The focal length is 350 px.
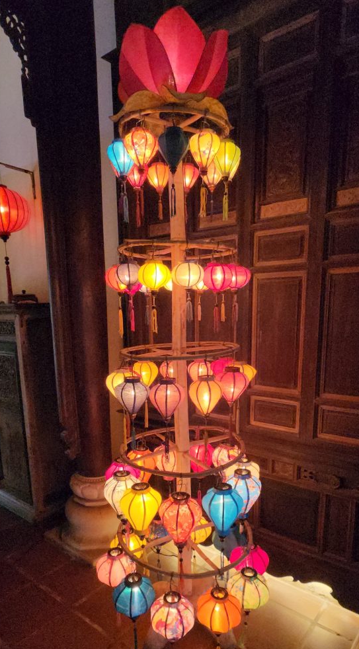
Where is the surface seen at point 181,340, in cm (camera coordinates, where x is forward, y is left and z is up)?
(240, -2, -12)

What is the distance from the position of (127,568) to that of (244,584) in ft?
2.91

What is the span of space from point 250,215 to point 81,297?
1.75 meters

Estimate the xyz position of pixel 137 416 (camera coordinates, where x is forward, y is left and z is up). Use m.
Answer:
(4.13, 0.49, -1.12)

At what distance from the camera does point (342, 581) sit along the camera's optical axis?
2.66 m

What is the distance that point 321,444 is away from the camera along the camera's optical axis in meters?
2.76

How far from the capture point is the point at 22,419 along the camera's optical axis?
4103 millimetres

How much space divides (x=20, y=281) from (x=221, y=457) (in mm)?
4162

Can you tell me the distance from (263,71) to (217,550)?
4.34m

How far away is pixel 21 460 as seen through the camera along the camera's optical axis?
4.18 metres

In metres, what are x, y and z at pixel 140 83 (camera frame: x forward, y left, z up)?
(2.19, 0.22, 1.38)

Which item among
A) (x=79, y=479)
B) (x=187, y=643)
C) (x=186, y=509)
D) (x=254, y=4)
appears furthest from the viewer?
(x=79, y=479)

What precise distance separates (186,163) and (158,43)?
715mm

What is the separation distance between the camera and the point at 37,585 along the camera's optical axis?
3127 millimetres

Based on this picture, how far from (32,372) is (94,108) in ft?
8.98

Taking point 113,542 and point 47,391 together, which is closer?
point 113,542

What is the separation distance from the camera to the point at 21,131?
498cm

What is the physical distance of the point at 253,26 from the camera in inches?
119

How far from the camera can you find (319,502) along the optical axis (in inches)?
110

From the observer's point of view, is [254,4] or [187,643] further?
[254,4]

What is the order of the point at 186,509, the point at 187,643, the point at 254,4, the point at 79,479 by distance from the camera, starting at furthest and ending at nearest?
the point at 79,479 > the point at 254,4 > the point at 187,643 > the point at 186,509

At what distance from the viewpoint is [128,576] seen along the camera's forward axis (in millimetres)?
2239
